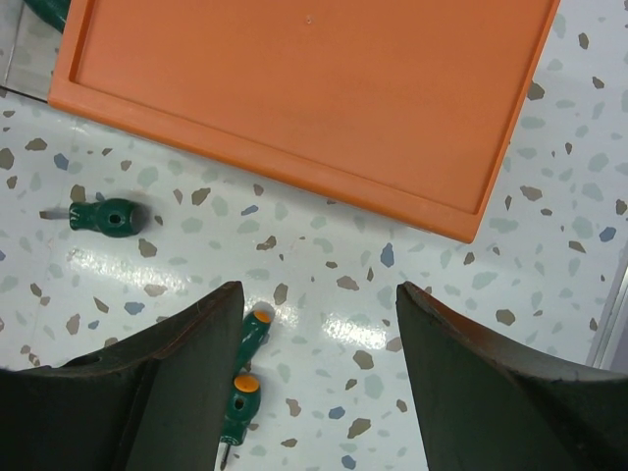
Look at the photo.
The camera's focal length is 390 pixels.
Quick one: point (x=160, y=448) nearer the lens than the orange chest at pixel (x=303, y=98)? yes
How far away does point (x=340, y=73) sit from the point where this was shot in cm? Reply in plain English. Depth: 19.4 centimeters.
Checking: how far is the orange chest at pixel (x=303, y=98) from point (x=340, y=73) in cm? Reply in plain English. Around 2.2 centimeters, point to point.
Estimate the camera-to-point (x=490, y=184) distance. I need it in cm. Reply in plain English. I'd say 19.6 centimeters.
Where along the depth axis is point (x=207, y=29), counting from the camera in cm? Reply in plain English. Looks like 19.2 centimeters.
